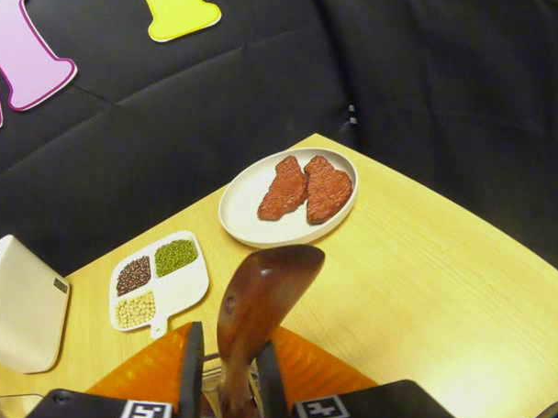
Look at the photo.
Tell me how far into the scene the wooden table located at x=441, y=299 sits, measured from the camera. Answer in a sentence.
In this image, the depth of the wooden table located at x=441, y=299 is roughly 23.3 cm.

Does the camera see the plate located at x=245, y=213 at a greater distance than the wooden spoon located at x=267, y=290?
yes

how far between the wooden spoon located at x=267, y=290 and the plate located at x=245, y=213
Answer in a sentence.
The real-world distance between the wooden spoon located at x=267, y=290 and the plate located at x=245, y=213 is approximately 33.3 cm.

Estimate the camera's range to the white toaster located at x=15, y=308. Answer in a sentence.
The photo places the white toaster located at x=15, y=308 at a depth of 25.5 cm.

What depth does the camera see the spot at x=343, y=104 at? Answer in a sentence.
The spot at x=343, y=104 lies at roughly 73.6 cm from the camera.

In terms of distance to the camera, which is greater: the spot at x=302, y=119 or the spot at x=185, y=314? Answer in a sentence.
Of the pair the spot at x=302, y=119 and the spot at x=185, y=314, the one farther out is the spot at x=302, y=119.

In this image, which is closer: the spot at x=450, y=98 or the spot at x=40, y=217? Answer in a sentence.
Between the spot at x=450, y=98 and the spot at x=40, y=217, the one closer to the camera is the spot at x=40, y=217.

Which of the spot at x=72, y=344 and the spot at x=252, y=84 is the camera farther from? Answer in a sentence.
Between the spot at x=72, y=344 and the spot at x=252, y=84, the object deeper in the scene is the spot at x=252, y=84.

